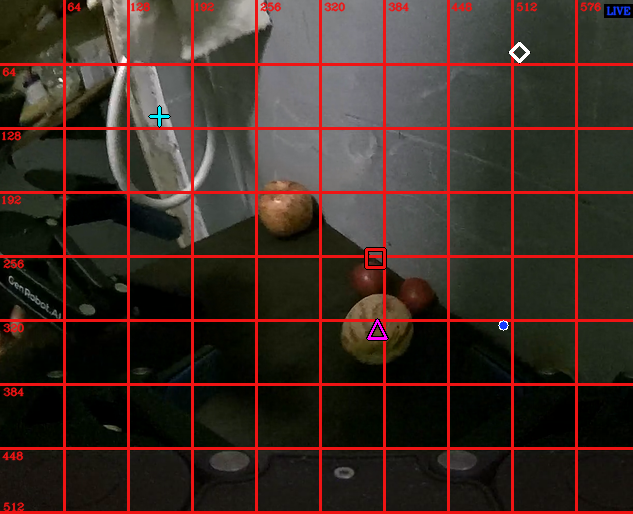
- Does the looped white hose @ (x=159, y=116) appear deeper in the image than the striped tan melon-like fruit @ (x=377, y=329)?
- Yes.
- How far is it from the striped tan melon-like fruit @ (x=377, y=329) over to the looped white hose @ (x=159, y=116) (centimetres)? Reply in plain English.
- The distance is about 57.3 cm.
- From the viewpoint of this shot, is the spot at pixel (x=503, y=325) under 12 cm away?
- No.
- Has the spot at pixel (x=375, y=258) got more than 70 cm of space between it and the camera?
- No.
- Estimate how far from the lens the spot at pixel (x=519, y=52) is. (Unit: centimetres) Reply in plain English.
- Around 16.4 cm.
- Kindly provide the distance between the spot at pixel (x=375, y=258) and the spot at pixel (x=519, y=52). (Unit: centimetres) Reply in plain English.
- ~26.4 cm
